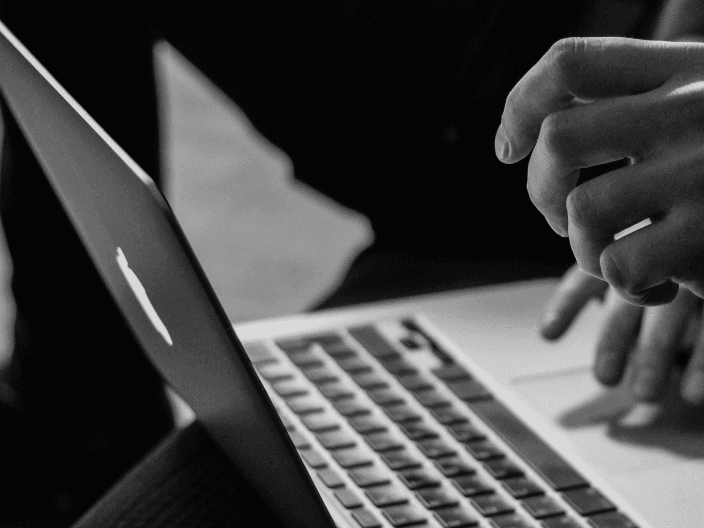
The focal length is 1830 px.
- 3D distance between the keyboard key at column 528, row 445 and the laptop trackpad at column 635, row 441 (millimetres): 47
